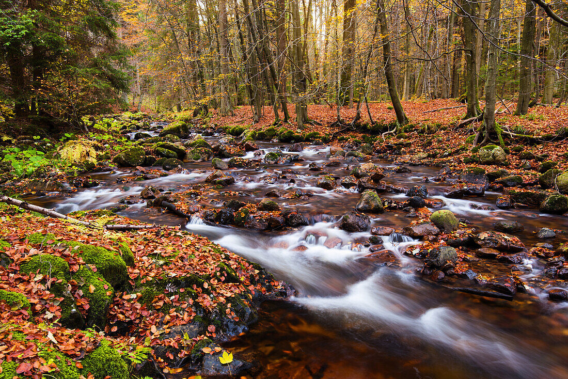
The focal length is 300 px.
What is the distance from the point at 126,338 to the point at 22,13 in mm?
12997

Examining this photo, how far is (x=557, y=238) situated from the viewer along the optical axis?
19.7 ft

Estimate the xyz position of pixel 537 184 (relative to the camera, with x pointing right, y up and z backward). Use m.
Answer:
(7.47, 0.14, -8.85)

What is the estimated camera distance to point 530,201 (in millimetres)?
7824

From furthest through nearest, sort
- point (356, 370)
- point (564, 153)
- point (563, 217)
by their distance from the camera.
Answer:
1. point (564, 153)
2. point (563, 217)
3. point (356, 370)

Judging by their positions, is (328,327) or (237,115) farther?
(237,115)

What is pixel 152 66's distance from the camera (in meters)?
27.6

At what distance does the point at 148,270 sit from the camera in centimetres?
380

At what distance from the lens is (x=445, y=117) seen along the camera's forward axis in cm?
1648

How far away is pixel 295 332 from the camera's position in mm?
3889

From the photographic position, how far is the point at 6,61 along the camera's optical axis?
11516mm

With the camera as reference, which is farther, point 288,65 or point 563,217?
point 288,65

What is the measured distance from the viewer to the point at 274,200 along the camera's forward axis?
9.02m

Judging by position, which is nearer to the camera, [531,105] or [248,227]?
[248,227]

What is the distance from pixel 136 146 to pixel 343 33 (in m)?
14.0

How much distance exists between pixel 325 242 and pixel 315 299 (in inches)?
76.6

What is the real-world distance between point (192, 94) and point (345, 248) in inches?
884

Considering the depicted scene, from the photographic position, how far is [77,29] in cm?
1230

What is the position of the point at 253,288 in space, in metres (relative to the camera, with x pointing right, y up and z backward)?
(-0.46, -1.50, -4.54)

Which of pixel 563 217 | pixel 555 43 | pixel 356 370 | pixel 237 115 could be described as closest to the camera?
pixel 356 370

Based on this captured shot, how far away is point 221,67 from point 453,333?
876 inches

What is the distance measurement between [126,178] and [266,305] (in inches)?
357

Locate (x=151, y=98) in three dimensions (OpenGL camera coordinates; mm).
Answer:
(-20161, 13741, -45531)
